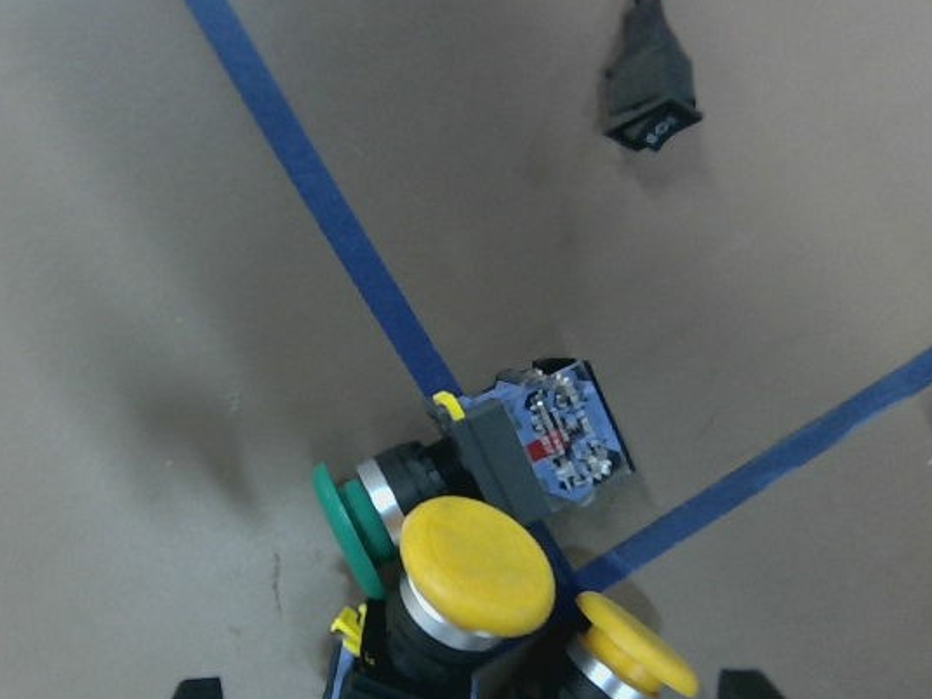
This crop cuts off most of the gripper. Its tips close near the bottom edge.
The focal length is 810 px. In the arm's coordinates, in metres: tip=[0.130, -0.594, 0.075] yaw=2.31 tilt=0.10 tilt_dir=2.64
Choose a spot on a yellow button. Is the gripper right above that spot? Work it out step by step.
Yellow button: at (475, 564)
Spot straight below the gripper: (446, 646)
Gap right in the picture: about 0.006 m
Gap up in the picture: about 0.019 m
Picture right, in the arm's axes = (cos(yaw), sin(yaw)) = (cos(2.31), sin(2.31)) = (-0.674, 0.739)
Picture up, in the arm's axes = (-sin(yaw), cos(yaw)) = (-0.739, -0.674)
Move = gap right * picture right + gap up * picture up = 0.006 * (-0.674, 0.739) + 0.019 * (-0.739, -0.674) = (-0.018, -0.008) m
Target = tip + move = (0.130, -0.594) + (-0.018, -0.008) = (0.112, -0.602) m
Distance to move = sqrt((-0.018)^2 + (-0.008)^2) = 0.01970 m
Lined up (within 0.02 m)? 0.01970 < 0.02, so yes
